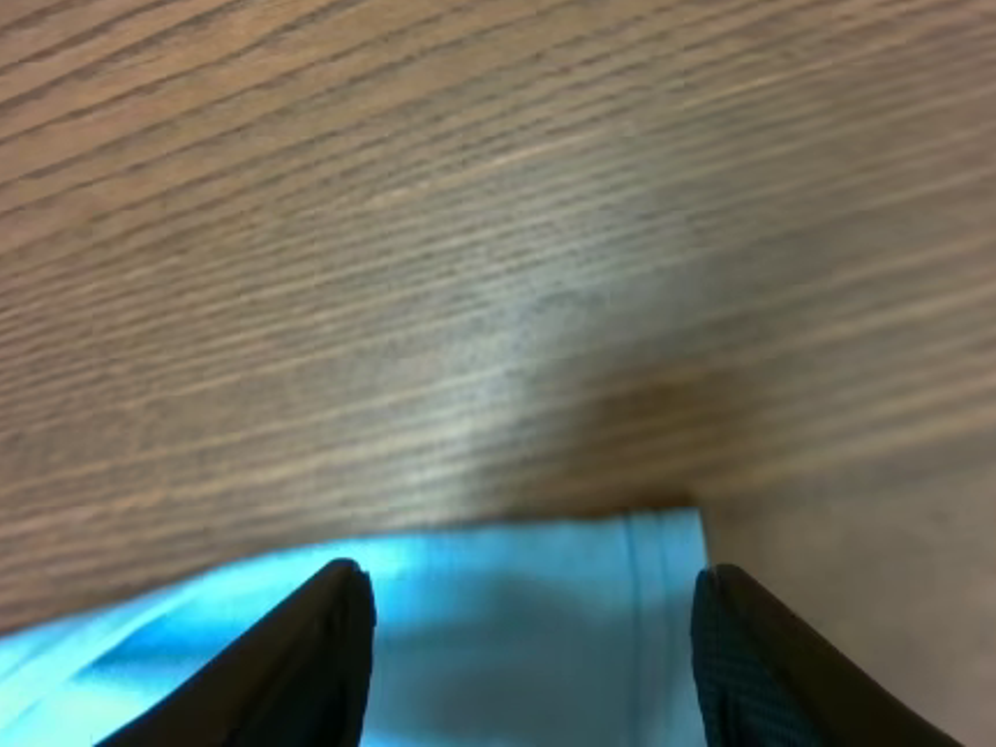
Check the distance from my fingertips to the blue fabric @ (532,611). Report lengths in cm. Answer: approximately 7.3 cm
